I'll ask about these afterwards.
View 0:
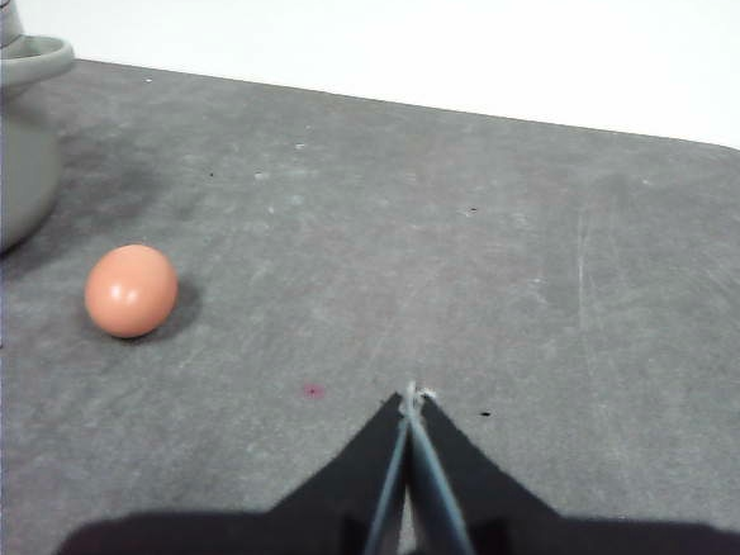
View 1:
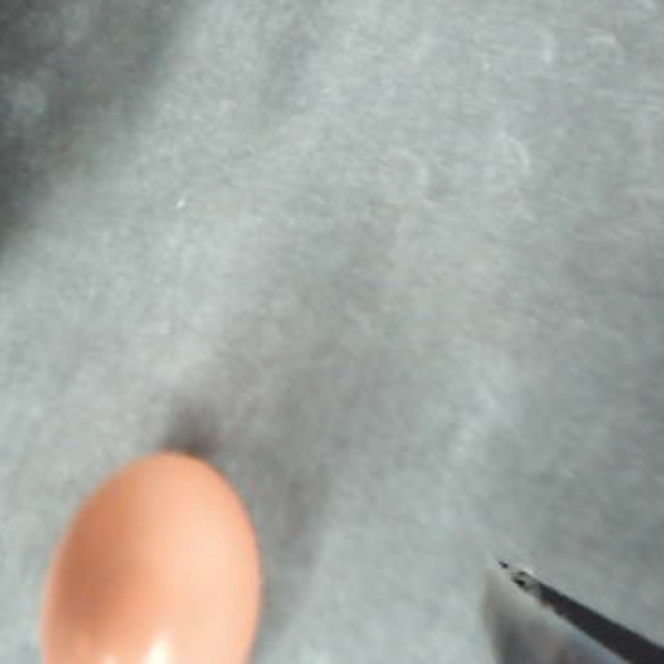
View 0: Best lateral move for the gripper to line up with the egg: left.
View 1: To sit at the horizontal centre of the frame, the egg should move right.
